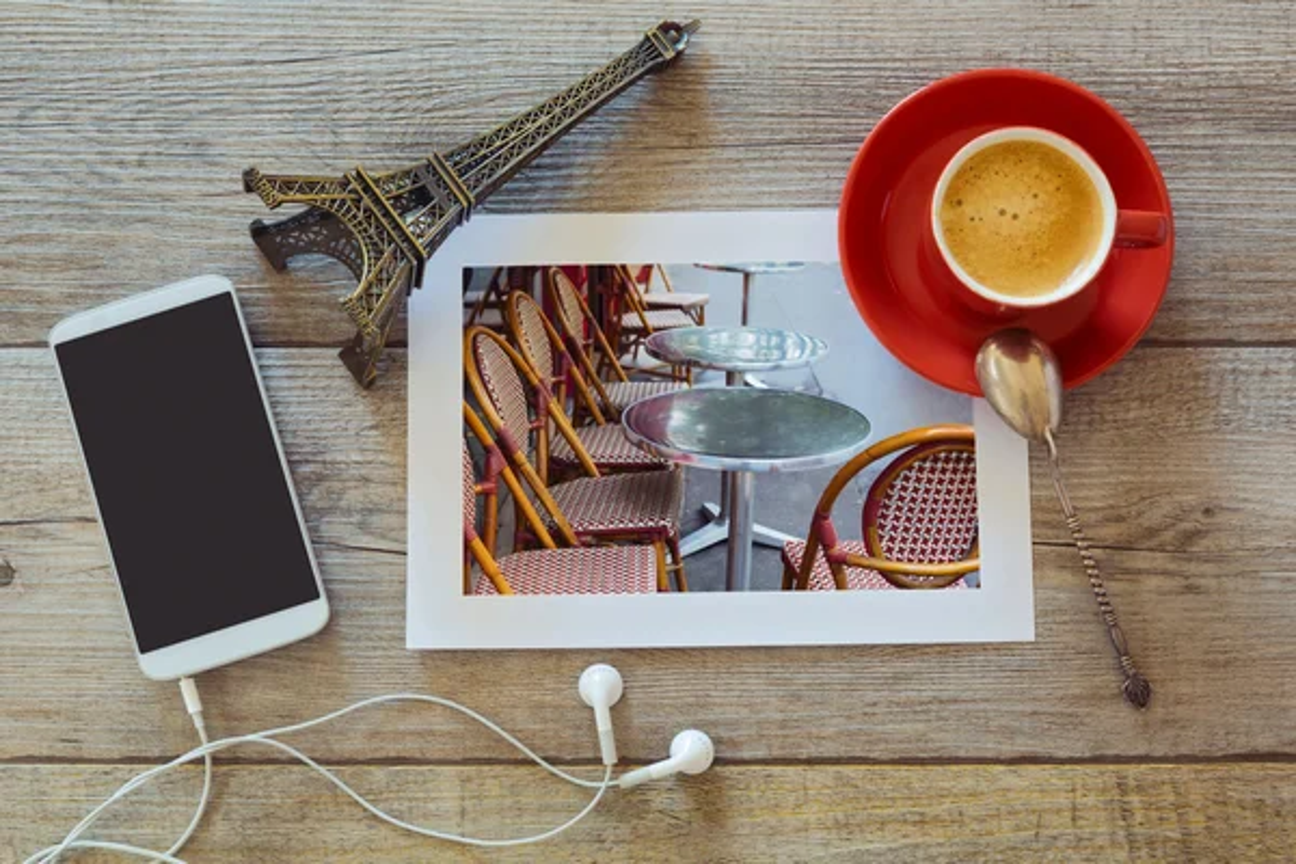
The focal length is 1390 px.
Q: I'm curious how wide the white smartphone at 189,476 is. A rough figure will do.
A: 71 millimetres
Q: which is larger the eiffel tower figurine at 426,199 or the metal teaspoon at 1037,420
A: the eiffel tower figurine
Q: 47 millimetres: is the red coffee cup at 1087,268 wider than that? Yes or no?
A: yes
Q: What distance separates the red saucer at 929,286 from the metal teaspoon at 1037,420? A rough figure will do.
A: 63 millimetres
